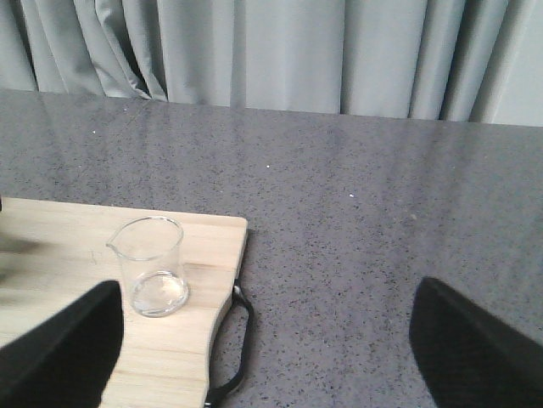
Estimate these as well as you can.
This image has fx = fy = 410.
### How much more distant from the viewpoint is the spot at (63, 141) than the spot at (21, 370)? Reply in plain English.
The gap is 19.9 in.

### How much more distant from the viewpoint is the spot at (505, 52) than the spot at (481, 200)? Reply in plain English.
The gap is 5.3 in.

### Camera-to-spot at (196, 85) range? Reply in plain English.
About 27.6 in.

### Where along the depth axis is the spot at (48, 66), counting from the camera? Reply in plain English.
It's 27.6 in away.

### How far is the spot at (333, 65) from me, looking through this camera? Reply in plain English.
Maybe 25.7 in.

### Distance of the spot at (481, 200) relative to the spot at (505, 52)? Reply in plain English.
My estimate is 10.8 in.

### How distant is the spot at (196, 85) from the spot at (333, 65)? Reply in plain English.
That's roughly 9.0 in.

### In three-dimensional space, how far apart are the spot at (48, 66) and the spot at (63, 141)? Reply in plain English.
It comes to 8.2 in.

